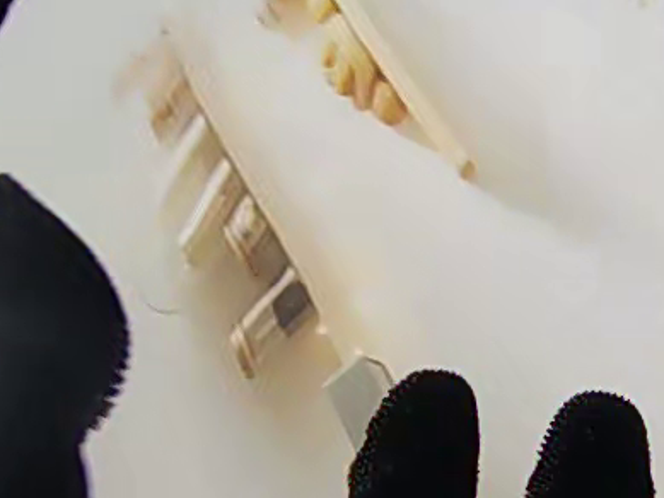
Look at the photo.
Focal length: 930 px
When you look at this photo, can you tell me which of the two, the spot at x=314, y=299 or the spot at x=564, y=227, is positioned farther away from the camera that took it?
spot at x=314, y=299
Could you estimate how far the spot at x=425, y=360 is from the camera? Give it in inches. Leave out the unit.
30.0
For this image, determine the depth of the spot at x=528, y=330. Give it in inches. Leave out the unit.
27.0
